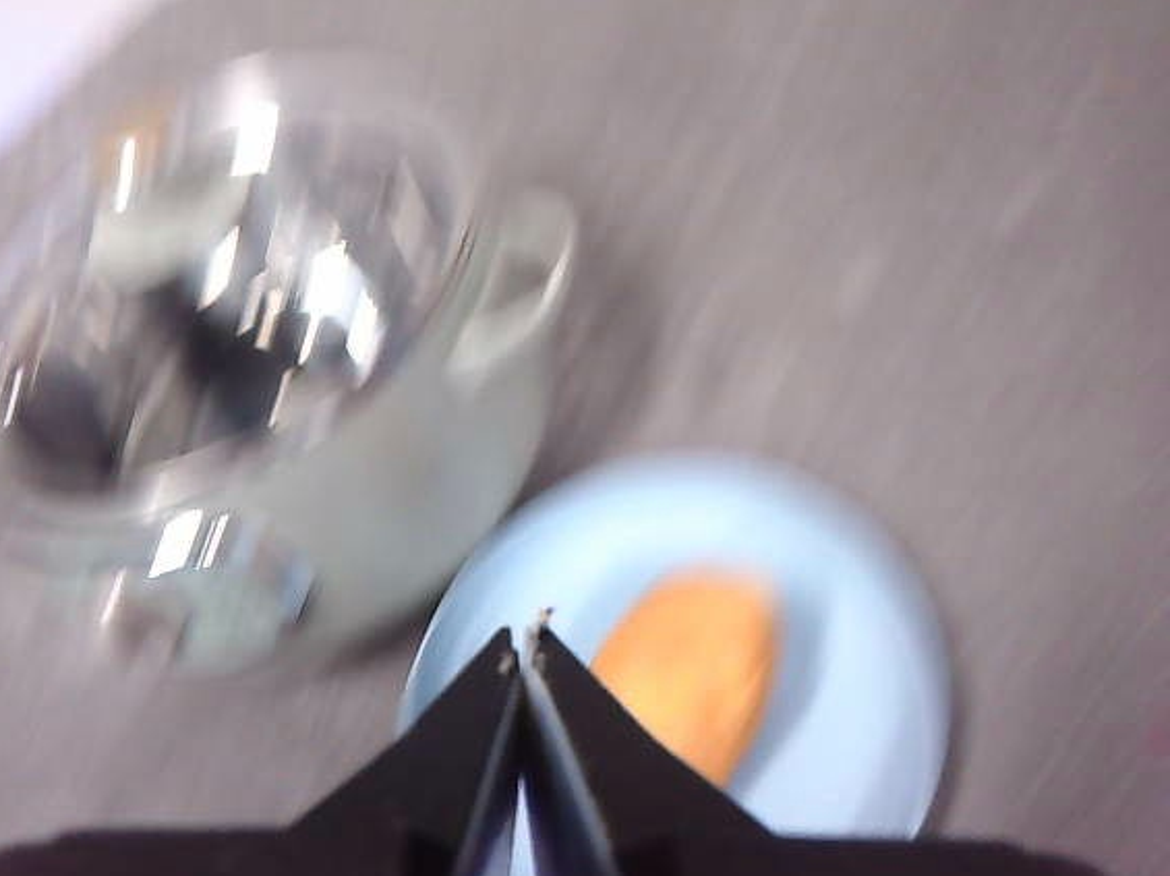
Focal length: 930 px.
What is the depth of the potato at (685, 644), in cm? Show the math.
True size ≈ 5.5 cm
Edges: (635, 607), (765, 703)
Size in the image = √((765 − 635)² + (703 − 607)²) = 162 px
Depth = focal length × true size ÷ size in the image = 930 × 5.5 ÷ 162 = 31.6 cm
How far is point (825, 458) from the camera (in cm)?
42.4
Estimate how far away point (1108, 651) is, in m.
0.339
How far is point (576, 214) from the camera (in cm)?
58.2
